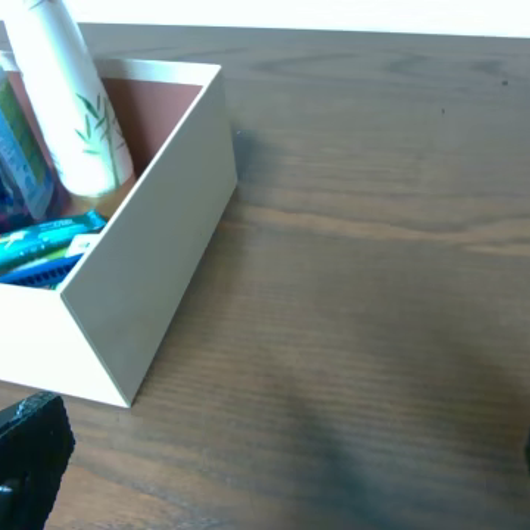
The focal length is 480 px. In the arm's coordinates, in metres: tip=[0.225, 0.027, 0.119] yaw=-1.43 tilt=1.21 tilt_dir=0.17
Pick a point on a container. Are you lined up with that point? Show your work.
Container: pixel (156, 252)
Going straight down, the gripper lands: below the image
Offset right in the image ≈ -0.077 m
Offset up in the image ≈ 0.135 m
Image right, in the arm's axes = (cos(yaw), sin(yaw)) = (cos(-1.43), sin(-1.43)) = (0.140, -0.990)
Image up, in the arm's axes = (-sin(yaw), cos(yaw)) = (0.990, 0.140)
Move = offset right × image right + offset up × image up = -0.077 × (0.140, -0.990) + 0.135 × (0.990, 0.140) = (0.123, 0.095) m
Goal = tip + move = (0.225, 0.027) + (0.123, 0.095) = (0.348, 0.122) m
Length of the move = √(0.123² + 0.095²) = 0.155 m
Lined up (within 0.02 m)? 0.155 ≥ 0.02, so no
